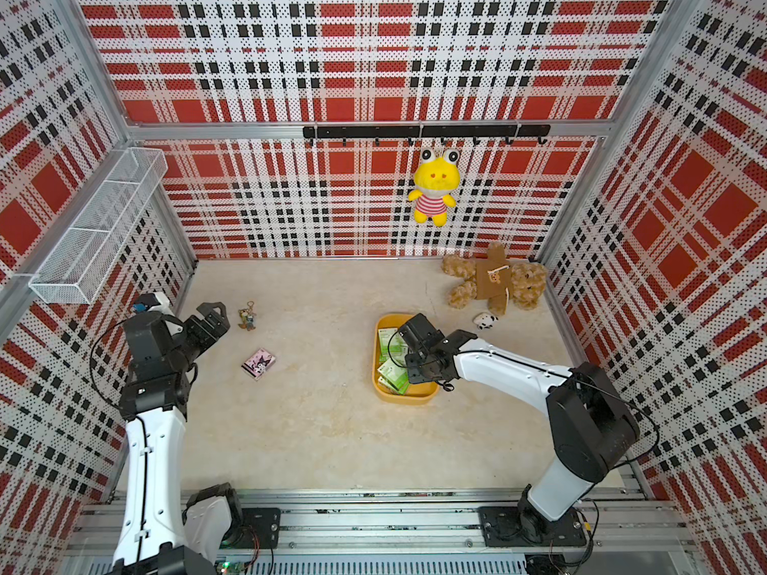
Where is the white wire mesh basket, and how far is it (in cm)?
(74, 268), 70.4 cm
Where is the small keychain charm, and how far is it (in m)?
(248, 321), 1.070 m
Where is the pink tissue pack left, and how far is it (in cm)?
(261, 361), 97.2 cm
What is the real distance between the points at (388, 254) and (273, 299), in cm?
42.3
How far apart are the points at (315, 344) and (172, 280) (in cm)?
52.7
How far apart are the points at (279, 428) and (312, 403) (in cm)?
10.0
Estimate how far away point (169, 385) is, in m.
0.528
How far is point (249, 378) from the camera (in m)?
0.965
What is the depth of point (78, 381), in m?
0.776
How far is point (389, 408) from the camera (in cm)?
92.4
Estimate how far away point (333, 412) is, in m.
0.912
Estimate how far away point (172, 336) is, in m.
0.664
